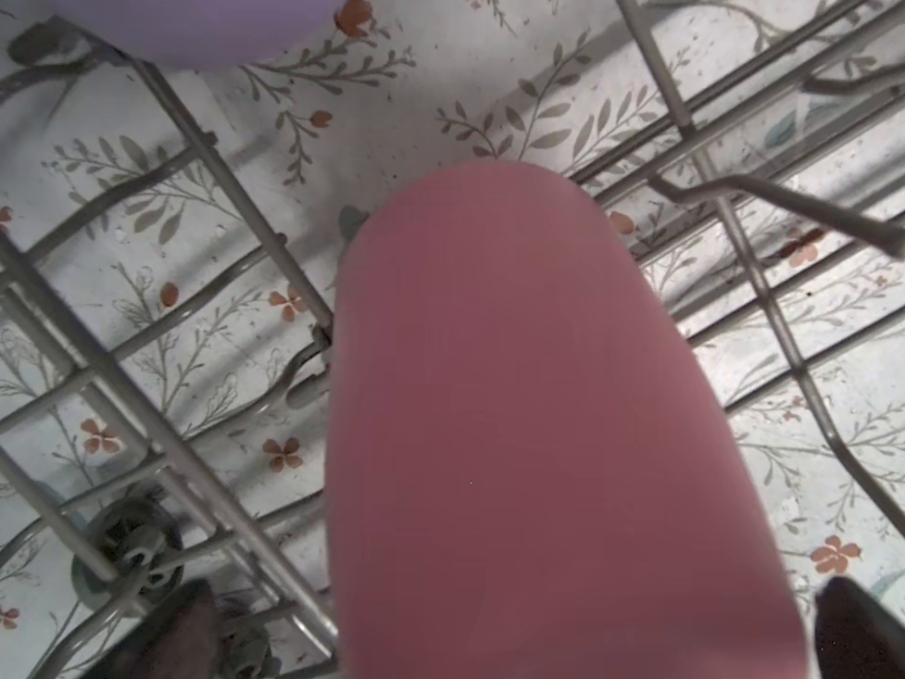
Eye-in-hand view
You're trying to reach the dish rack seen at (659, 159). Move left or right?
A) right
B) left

A)

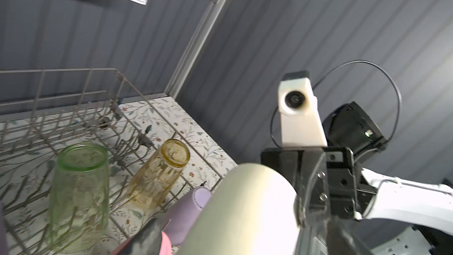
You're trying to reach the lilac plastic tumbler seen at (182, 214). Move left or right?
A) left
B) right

A)

